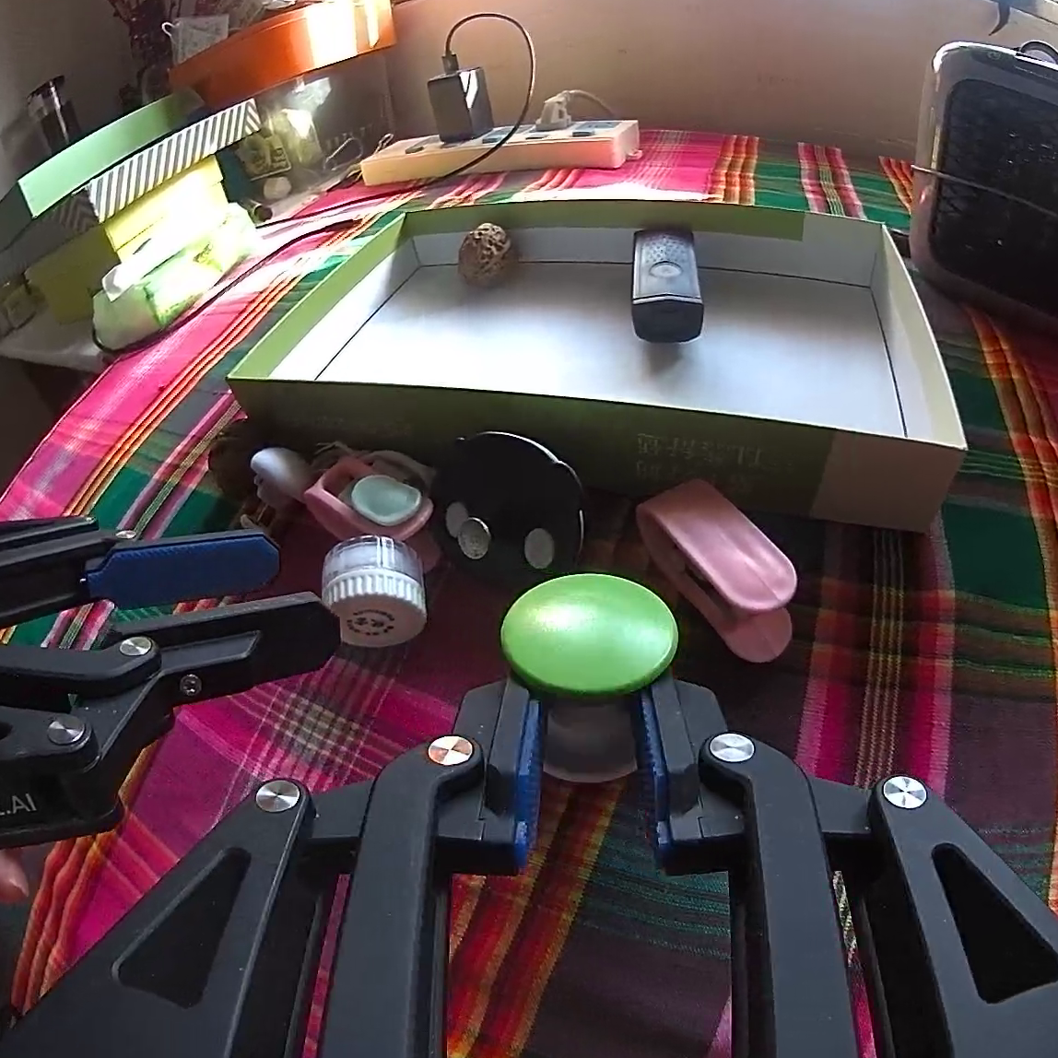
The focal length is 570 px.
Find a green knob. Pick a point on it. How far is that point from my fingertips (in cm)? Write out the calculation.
Where the fingertips would meet: at (587, 653), depth ≈ 12.9 cm
Green knob: at (578, 634), depth ≈ 10.1 cm
Ahead = object depth − fingertip depth = 10.1 − 12.9 = -2.8 cm
Right of the fingertips ≈ -0.2 cm
Down from the fingertips ≈ -1.2 cm
Total distance = √(ahead² + right² + down²) = √((-2.8)² + (-0.2)² + (-1.2)²) = 3.1 cm
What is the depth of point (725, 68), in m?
0.438
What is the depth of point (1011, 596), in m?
0.126
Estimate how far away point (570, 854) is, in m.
0.104
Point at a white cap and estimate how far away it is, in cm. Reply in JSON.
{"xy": [373, 593], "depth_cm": 12.2}
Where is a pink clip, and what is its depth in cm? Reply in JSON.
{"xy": [726, 568], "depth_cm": 11.9}
